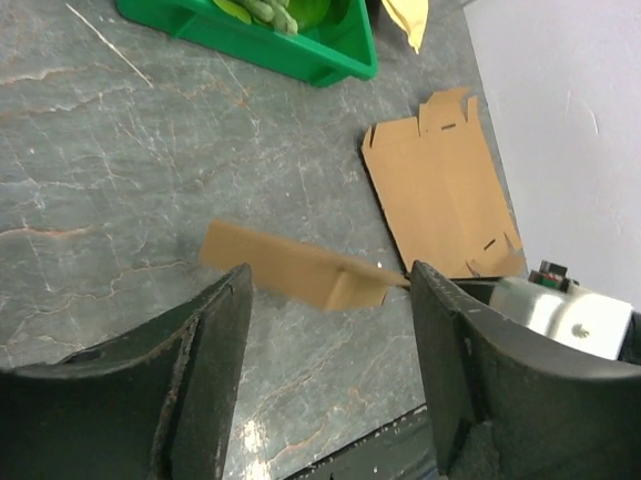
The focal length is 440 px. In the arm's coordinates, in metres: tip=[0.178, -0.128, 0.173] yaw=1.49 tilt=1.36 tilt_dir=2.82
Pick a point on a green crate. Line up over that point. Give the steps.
Green crate: pixel (327, 53)
Where the gripper would land: (124, 323)
Offset right in the picture ≈ 0.108 m
Offset up in the picture ≈ 0.233 m
Picture right, in the arm's axes = (cos(yaw), sin(yaw)) = (cos(1.49), sin(1.49)) = (0.081, 0.997)
Picture up, in the arm's axes = (-sin(yaw), cos(yaw)) = (-0.997, 0.081)
Move = offset right × picture right + offset up × picture up = 0.108 × (0.081, 0.997) + 0.233 × (-0.997, 0.081) = (-0.224, 0.127) m
Target = tip + move = (0.178, -0.128) + (-0.224, 0.127) = (-0.046, -0.001) m
Distance to move = √((-0.224)² + 0.127²) = 0.257 m
Lined up before the move (within 0.02 m)? 0.257 ≥ 0.02, so no
